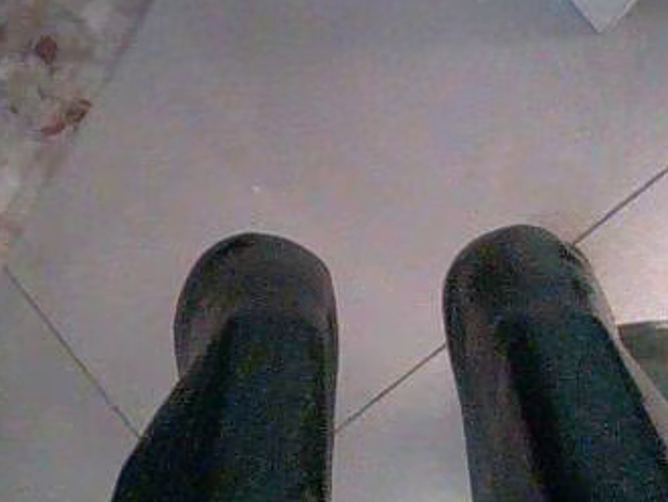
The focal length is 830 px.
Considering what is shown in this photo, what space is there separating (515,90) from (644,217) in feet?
0.439

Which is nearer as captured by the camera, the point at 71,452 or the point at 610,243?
the point at 610,243

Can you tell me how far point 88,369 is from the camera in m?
0.719

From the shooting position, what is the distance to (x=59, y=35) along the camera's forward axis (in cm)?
69.3

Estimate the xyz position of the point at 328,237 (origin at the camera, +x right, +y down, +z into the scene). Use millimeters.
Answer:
(-4, -10, 656)

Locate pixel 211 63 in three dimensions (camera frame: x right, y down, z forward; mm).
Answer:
(-99, -152, 666)

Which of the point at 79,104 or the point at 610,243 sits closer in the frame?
the point at 610,243

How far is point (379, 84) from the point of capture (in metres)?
0.635

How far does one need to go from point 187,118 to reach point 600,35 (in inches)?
12.90

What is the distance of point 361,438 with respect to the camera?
2.175ft

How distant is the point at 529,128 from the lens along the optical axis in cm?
61.3

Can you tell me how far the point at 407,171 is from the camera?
2.086 ft

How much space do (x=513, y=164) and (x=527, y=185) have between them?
19 millimetres

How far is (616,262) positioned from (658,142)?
0.092 metres

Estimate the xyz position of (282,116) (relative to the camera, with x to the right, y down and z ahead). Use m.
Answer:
(-0.041, -0.107, 0.656)

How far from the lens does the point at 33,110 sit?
0.705 meters

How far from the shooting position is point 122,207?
69.6 centimetres

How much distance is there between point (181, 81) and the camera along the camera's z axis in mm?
673

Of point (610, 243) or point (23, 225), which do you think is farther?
point (23, 225)

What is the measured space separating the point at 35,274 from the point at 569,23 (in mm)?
489

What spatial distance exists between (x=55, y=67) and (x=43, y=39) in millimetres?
26
